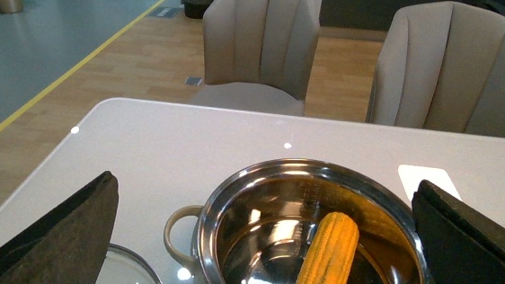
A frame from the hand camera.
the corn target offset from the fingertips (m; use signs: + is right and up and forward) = (+0.08, -0.22, +0.13)
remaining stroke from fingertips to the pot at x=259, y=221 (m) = 0.24
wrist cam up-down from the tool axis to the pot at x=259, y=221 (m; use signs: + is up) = -0.27
